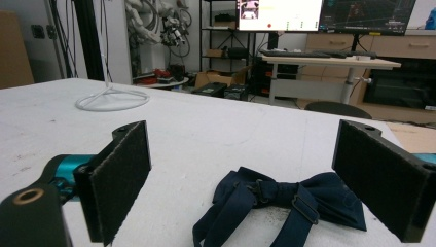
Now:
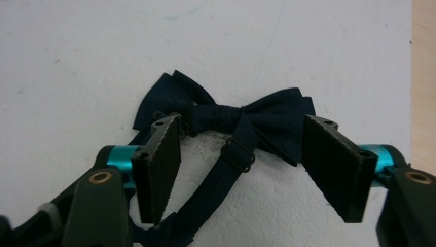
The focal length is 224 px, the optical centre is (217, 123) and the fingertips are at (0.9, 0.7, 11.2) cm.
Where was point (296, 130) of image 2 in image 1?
[346, 199]
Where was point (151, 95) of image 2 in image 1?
[223, 182]
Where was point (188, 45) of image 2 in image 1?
[244, 158]
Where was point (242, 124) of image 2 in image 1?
[301, 189]
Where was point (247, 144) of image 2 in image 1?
[310, 203]
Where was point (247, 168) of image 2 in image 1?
[315, 221]
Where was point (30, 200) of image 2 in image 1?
out of view
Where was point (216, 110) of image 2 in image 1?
[278, 184]
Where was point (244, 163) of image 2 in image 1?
[312, 215]
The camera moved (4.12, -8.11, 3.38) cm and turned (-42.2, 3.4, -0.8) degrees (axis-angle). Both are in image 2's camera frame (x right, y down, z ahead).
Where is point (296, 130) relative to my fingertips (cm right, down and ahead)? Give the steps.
In image 1: (346, 199)
Lens distortion: small
Without the rotation = (346, 199) rotated by (42.2, -3.4, 0.8) degrees = (332, 28)
Parallax in y = 28 - 130 = -102 px
Pixels from centre = 28 - 123 = -95 px
Depth = (focal length * move down - pixels from centre * move ahead) / parallax = (224 * (-8.11) - (-95) * 3.38) / (-102) = (-1816.64 - (-321.1)) / (-102) = -1495.54 / (-102) = 14.7 cm
Right of the camera = (x - centre x) * depth / focal length = (296 - 217) * 14.7 / 224 = 5.2 cm
Down from the camera = (y - centre y) * depth / focal length = (130 - 123) * 14.7 / 224 = 0.5 cm
Offset = (right, down, depth) - fingertips = (5.2, 0.5, 14.7) - (0.9, 0.7, 11.2) = (4.3, -0.2, 3.5) cm
Between the fingers? no
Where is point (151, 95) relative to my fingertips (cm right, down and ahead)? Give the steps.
In image 1: (223, 182)
Lens distortion: small
Without the rotation = (223, 182) rotated by (42.2, -3.4, 0.8) degrees = (209, 7)
Parallax in y = 7 - 95 = -88 px
Pixels from centre = 7 - 123 = -116 px
Depth = (focal length * move down - pixels from centre * move ahead) / parallax = (224 * (-8.11) - (-116) * 3.38) / (-88) = (-1816.64 - (-392.08)) / (-88) = -1424.56 / (-88) = 16.2 cm
Right of the camera = (x - centre x) * depth / focal length = (151 - 217) * 16.2 / 224 = -4.8 cm
Down from the camera = (y - centre y) * depth / focal length = (95 - 123) * 16.2 / 224 = -2.0 cm
Offset = (right, down, depth) - fingertips = (-4.8, -2.0, 16.2) - (0.9, 0.7, 11.2) = (-5.7, -2.7, 5.0) cm
Between the fingers? no
